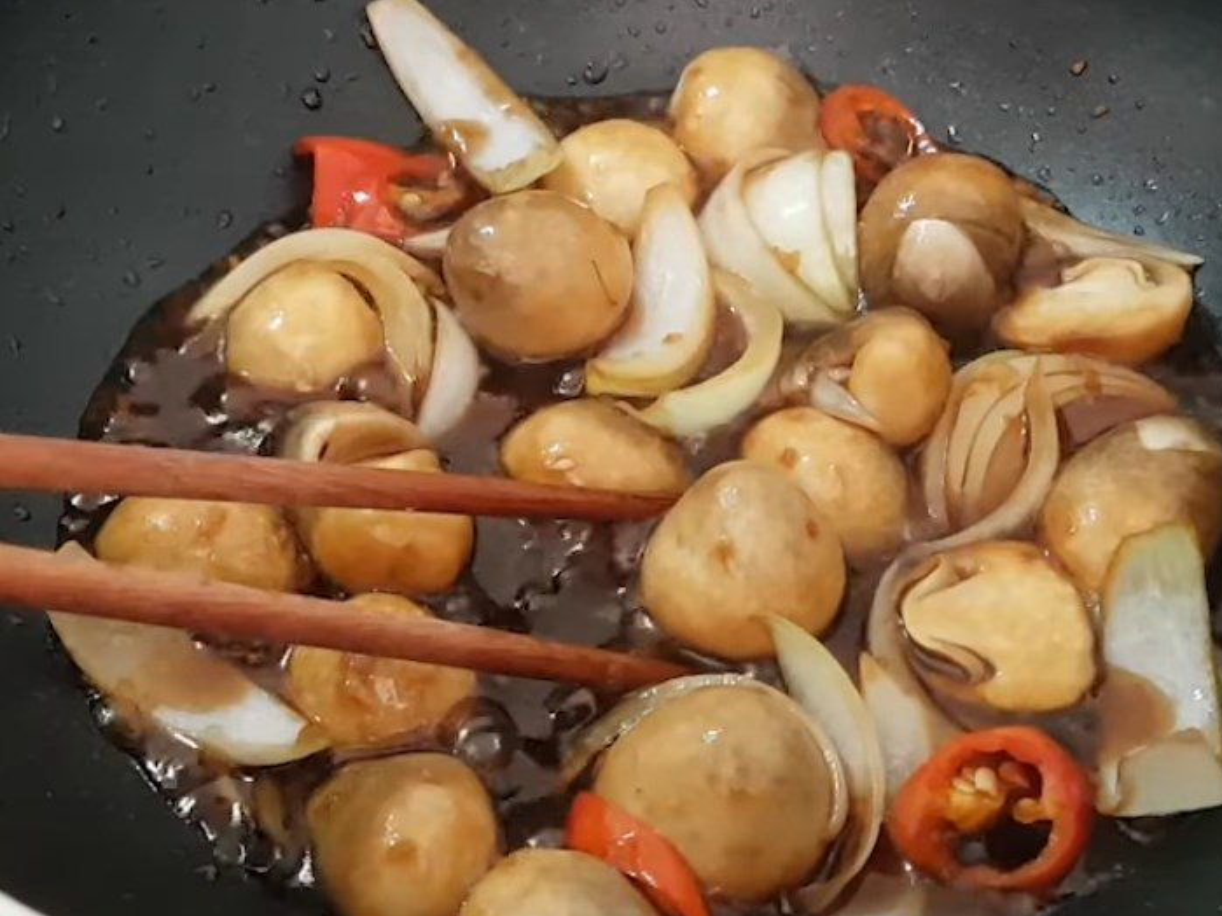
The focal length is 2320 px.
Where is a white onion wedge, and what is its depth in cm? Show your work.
Position in the image: (850, 747)
Edge pixels: (801, 628), (857, 873)
Size in pixels = sqrt((857 - 801)^2 + (873 - 628)^2) = 251 px
Real size: about 3.7 cm
Depth = focal length * real size / size in pixels = 2320 * 3.7 / 251 = 34.2 cm
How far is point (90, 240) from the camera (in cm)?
39.9
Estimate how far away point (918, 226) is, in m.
0.399
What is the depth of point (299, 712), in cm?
34.9
